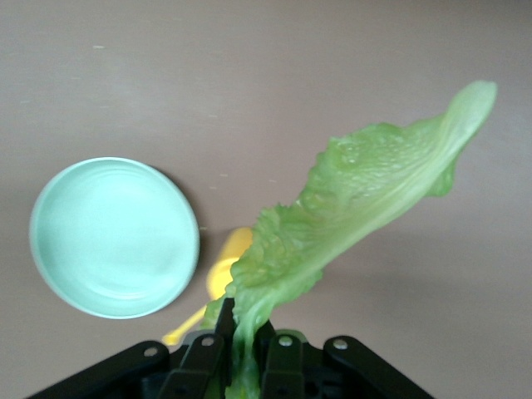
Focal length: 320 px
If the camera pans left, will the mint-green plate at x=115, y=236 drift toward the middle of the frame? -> Yes.
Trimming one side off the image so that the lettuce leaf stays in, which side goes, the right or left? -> Left.
